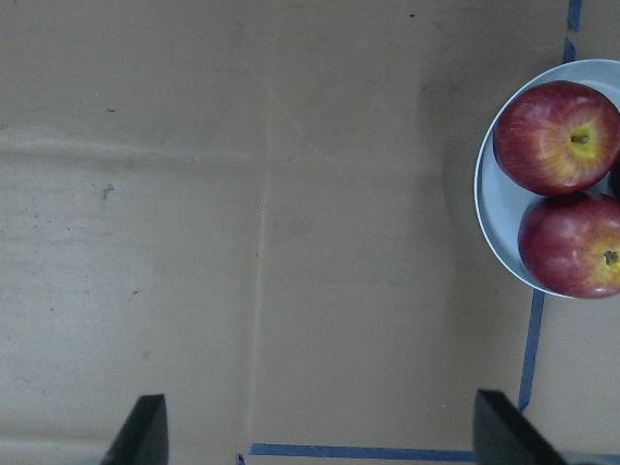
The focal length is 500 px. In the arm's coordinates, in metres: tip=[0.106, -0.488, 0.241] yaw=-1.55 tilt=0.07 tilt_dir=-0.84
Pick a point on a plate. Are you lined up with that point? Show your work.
Plate: at (503, 201)
Going straight down, the gripper lands at: (280, 279)
Error right in the image: about 0.177 m
Error up in the image: about 0.057 m
Image right, in the arm's axes = (cos(yaw), sin(yaw)) = (cos(-1.55), sin(-1.55)) = (0.021, -1.000)
Image up, in the arm's axes = (-sin(yaw), cos(yaw)) = (1.000, 0.021)
Move = error right * image right + error up * image up = 0.177 * (0.021, -1.000) + 0.057 * (1.000, 0.021) = (0.061, -0.176) m
New position = tip + move = (0.106, -0.488) + (0.061, -0.176) = (0.167, -0.664) m
Distance to move = sqrt(0.061^2 + (-0.176)^2) = 0.186 m
Lined up (within 0.02 m)? 0.186 >= 0.02, so no
